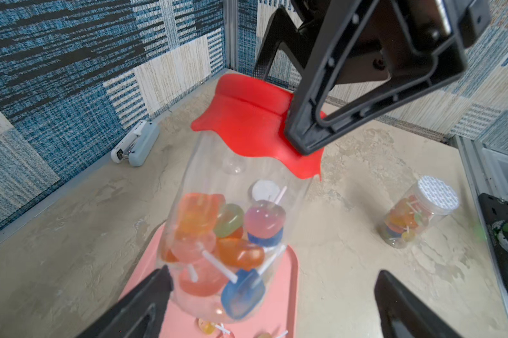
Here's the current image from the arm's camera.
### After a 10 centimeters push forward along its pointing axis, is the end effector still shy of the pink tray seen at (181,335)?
nope

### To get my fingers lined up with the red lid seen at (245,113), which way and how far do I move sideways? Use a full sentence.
The off-center distance of the red lid from the gripper centerline is 1.2 centimeters to the left.

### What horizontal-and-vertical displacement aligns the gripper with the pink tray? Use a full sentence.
Before approaching the pink tray, the arm must first move 10.8 centimeters to the left and 20.2 centimeters down.

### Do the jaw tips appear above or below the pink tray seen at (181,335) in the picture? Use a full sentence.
The jaw tips appear above the pink tray seen at (181,335) in the picture.

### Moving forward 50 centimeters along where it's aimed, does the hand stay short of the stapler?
nope

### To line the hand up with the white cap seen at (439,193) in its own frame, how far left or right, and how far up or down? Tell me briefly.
You'd move 22.8 centimeters to the right and 8.6 centimeters down.

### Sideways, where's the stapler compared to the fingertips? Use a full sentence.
Seen from the wrist camera, the stapler is offset from the fingertips by 26.1 centimeters to the left.

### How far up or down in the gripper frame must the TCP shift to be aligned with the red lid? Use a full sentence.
The up/down move of the end effector in its own frame that lines it up with the red lid is 6.3 centimeters up.

